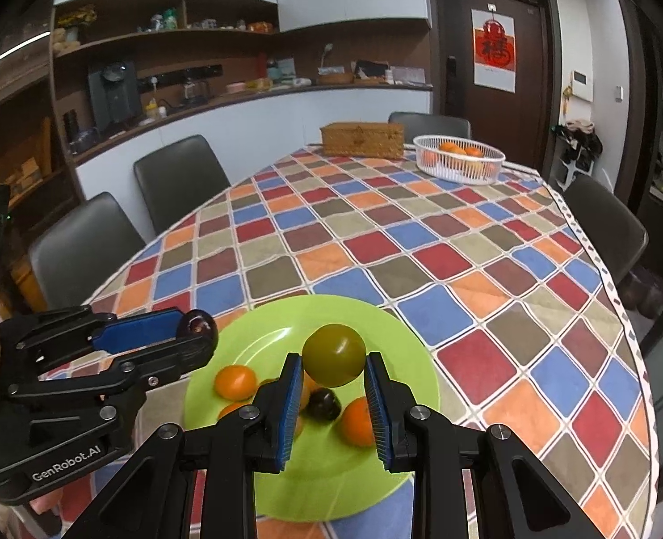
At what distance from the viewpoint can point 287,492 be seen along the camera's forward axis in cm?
14.5

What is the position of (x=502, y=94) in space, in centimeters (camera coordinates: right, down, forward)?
(128.1, -135.1, 148.0)

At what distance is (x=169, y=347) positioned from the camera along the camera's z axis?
11.2 centimetres

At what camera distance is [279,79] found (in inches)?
72.08

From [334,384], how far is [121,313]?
0.384 metres

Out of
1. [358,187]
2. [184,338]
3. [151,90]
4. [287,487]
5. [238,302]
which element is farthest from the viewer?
[151,90]

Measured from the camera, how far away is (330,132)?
2.604 feet

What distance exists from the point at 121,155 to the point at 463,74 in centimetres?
219.4

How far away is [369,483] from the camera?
0.477ft

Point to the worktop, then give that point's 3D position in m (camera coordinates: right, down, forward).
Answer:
(419, 255), at (0.124, -0.020, 0.376)

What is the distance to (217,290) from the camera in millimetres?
348

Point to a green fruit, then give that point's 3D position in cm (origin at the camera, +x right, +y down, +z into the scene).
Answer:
(334,354), at (0.1, 3.5, 11.1)

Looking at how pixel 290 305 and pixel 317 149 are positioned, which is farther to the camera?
pixel 317 149

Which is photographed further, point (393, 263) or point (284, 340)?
point (393, 263)

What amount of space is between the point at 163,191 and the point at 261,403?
3.416 feet

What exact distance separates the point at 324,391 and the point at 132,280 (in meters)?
0.403

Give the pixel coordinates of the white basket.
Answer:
(459, 162)

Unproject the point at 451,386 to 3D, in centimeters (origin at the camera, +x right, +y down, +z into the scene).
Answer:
(10.9, 10.5, 21.7)

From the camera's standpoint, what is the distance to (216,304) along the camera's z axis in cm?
32.8

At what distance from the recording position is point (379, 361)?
107 mm
